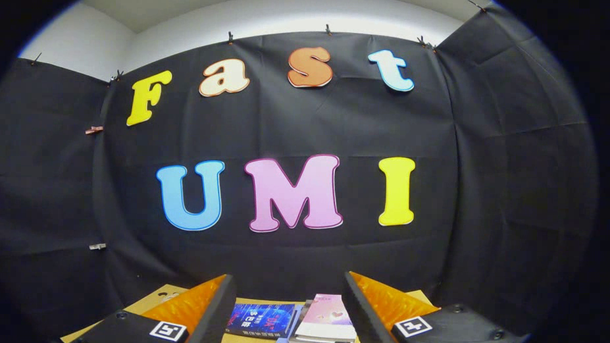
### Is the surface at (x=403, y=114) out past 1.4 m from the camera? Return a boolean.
False

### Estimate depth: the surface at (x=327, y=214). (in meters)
About 0.842 m

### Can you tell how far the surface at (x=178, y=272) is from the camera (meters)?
About 0.832 m

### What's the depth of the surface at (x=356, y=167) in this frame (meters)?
About 0.867 m

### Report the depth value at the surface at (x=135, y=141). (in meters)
About 0.897 m

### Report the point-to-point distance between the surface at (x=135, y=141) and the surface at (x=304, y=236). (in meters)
About 1.044 m

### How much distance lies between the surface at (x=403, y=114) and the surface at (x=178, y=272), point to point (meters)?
About 1.406 m

